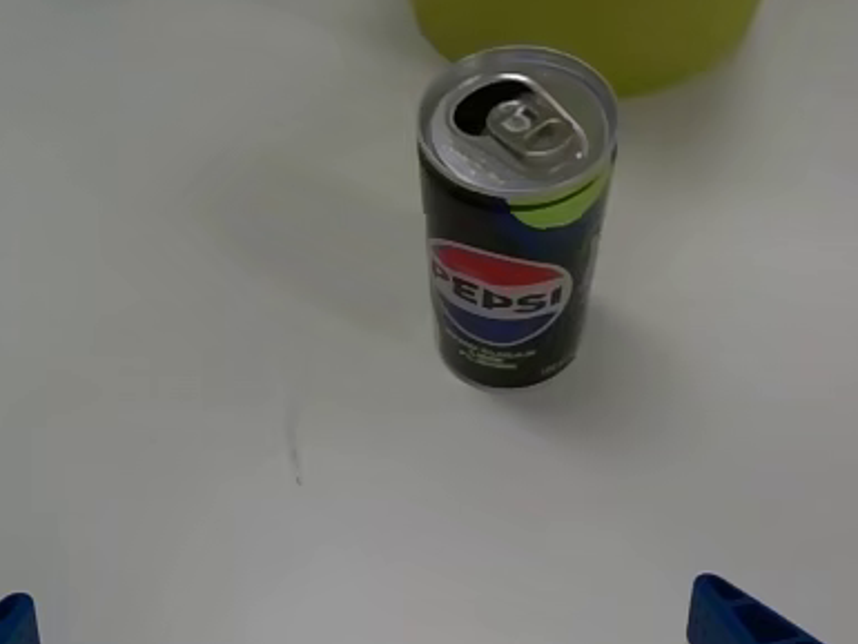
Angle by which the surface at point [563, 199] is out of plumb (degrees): 5
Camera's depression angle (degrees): 55
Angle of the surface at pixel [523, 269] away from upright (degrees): 2
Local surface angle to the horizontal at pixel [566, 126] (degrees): 2
